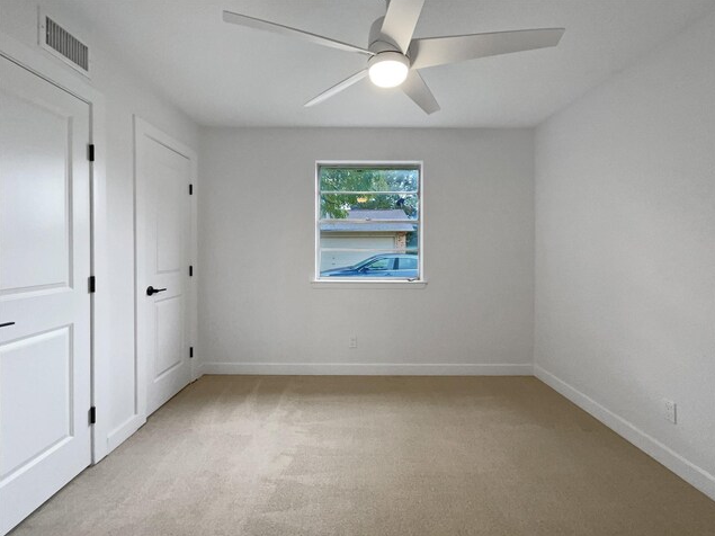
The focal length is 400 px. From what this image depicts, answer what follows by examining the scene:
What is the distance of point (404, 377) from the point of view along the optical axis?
12.9ft

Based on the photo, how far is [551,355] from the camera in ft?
12.0

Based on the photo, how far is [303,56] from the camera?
2.51 m

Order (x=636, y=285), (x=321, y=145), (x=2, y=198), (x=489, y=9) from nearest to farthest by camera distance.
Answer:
(x=2, y=198) < (x=489, y=9) < (x=636, y=285) < (x=321, y=145)

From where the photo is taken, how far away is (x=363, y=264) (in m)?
4.14

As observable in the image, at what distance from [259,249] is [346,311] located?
1.07 m

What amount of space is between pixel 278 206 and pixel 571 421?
3129mm

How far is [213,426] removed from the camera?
2.83 metres

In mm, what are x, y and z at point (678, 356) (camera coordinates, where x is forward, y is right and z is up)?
(2265, 1840, -507)

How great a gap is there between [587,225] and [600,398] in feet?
4.30

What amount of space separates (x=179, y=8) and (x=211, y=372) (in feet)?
10.3

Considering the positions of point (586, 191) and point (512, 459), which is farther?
point (586, 191)

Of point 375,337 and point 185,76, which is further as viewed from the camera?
point 375,337

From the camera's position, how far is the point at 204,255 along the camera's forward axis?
156 inches

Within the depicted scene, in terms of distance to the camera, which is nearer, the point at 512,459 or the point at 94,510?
the point at 94,510

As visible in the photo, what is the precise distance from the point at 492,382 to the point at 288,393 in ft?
6.32

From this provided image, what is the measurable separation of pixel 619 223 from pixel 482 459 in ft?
6.04

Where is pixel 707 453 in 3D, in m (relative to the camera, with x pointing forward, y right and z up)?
(2.07, 1.84, -0.97)

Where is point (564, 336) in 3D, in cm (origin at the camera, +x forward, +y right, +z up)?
(344, 180, -59)

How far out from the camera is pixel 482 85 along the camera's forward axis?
9.65 ft

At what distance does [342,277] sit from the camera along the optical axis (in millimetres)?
4102

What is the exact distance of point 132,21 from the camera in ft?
7.13

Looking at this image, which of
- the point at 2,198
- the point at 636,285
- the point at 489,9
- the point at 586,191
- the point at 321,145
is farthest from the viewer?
the point at 321,145
